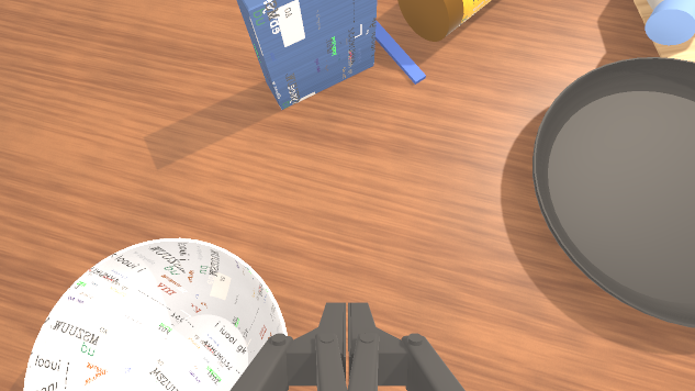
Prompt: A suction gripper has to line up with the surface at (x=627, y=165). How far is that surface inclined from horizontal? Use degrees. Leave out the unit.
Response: 0

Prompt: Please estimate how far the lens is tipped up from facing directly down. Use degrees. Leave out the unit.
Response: 20

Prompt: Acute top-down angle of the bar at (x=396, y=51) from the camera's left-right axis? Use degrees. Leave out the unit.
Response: 56

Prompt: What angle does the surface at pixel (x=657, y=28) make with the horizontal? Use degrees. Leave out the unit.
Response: 90

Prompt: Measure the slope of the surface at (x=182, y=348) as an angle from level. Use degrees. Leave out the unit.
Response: 0

